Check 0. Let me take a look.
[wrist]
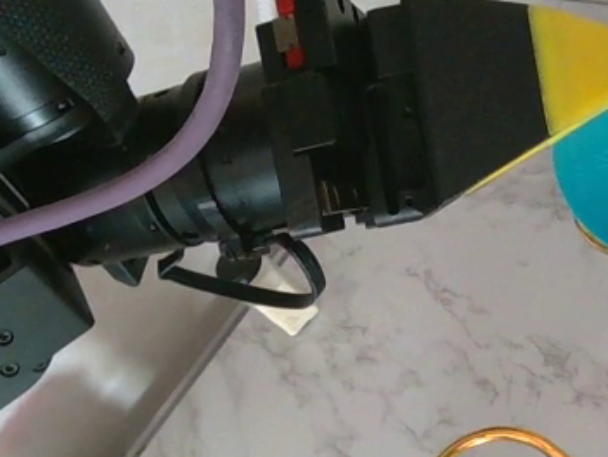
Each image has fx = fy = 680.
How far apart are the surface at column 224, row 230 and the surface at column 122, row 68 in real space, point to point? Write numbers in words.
six centimetres
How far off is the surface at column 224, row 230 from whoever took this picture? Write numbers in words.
twenty-three centimetres
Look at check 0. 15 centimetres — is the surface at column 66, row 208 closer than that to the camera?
no
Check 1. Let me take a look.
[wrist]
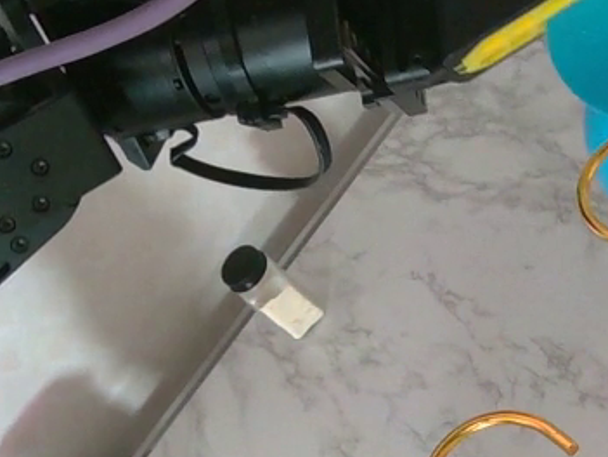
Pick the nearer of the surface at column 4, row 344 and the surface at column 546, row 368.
the surface at column 546, row 368
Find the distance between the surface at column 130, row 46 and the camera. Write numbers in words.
twenty-five centimetres
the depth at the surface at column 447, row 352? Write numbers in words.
fifty-seven centimetres
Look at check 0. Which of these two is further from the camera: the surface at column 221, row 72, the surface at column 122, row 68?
the surface at column 122, row 68
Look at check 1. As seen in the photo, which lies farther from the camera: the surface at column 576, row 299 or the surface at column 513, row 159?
the surface at column 513, row 159
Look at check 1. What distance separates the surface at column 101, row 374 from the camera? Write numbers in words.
seventy-three centimetres
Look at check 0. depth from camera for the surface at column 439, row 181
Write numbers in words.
nineteen centimetres
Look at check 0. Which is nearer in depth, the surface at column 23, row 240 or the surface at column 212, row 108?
the surface at column 212, row 108
